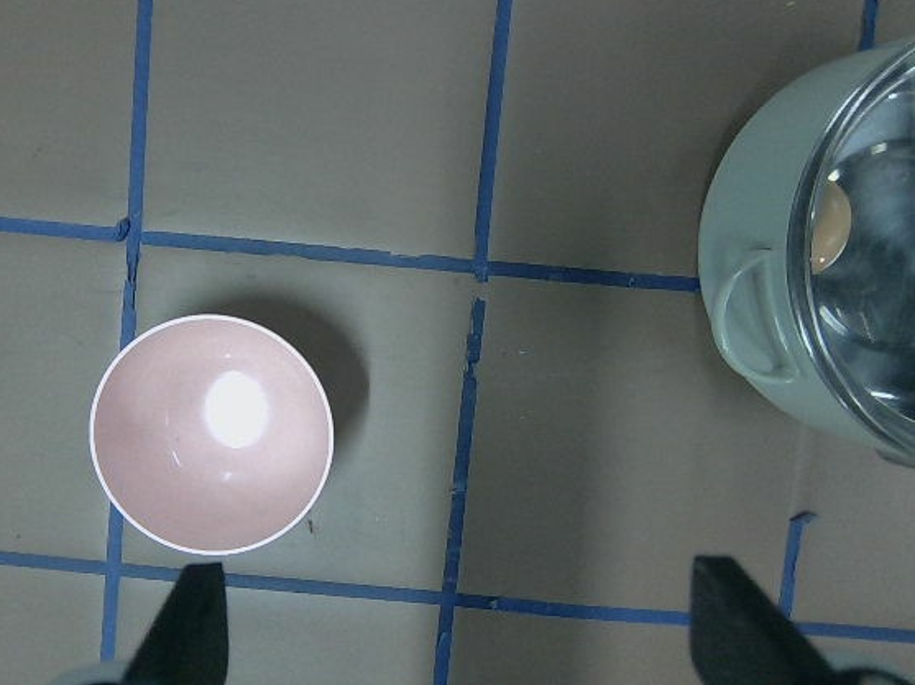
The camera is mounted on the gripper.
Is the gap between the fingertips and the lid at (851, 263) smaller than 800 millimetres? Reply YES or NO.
YES.
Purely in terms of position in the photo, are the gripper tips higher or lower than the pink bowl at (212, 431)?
Lower.
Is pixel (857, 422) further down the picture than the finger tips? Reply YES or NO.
NO.
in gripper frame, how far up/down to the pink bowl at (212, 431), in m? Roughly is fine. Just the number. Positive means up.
-0.07
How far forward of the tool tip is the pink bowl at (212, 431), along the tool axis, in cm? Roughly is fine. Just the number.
36
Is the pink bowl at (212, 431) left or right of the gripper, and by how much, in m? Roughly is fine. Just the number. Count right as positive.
-0.14
